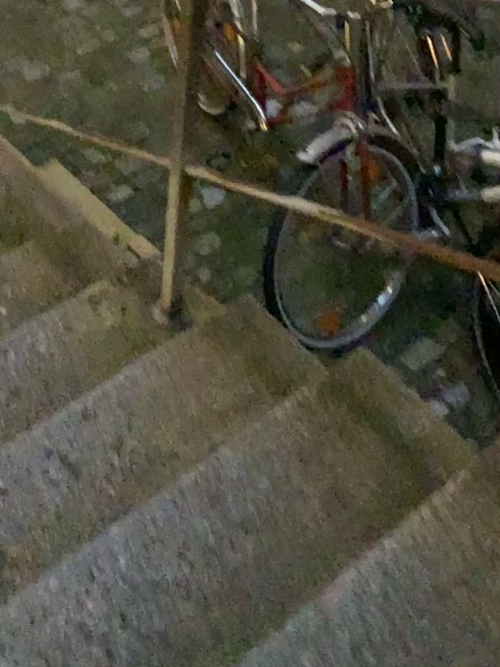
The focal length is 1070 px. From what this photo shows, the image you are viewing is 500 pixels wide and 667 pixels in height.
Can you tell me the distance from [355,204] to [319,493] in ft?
4.96

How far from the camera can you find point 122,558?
1664 mm

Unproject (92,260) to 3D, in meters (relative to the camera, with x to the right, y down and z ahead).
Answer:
(-0.39, -0.18, 2.64)

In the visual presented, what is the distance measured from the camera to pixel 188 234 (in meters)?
3.20

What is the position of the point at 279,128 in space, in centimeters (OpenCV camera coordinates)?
(10, -71, 366)

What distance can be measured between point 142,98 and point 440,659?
285 cm

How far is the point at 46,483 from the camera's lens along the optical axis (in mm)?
1917

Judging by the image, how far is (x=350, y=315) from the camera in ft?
10.3

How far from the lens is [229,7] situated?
3.60 meters

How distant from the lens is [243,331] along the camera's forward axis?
2191 millimetres

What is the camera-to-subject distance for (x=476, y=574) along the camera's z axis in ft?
4.94

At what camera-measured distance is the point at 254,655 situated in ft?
4.70

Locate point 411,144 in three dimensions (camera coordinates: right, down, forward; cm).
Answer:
(51, -59, 329)

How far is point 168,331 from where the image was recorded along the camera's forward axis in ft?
7.46
